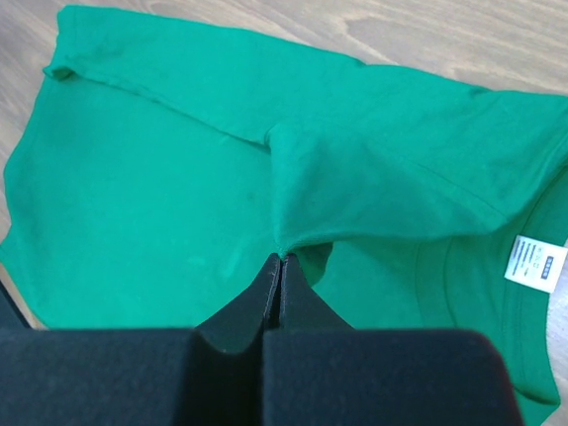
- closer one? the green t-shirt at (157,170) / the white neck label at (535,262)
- The white neck label
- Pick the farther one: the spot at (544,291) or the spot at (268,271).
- The spot at (544,291)
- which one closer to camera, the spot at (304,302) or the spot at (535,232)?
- The spot at (304,302)
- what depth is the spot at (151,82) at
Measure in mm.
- Approx. 428 mm
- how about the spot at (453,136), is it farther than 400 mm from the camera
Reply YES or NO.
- NO
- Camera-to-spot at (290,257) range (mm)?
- Approx. 142 mm
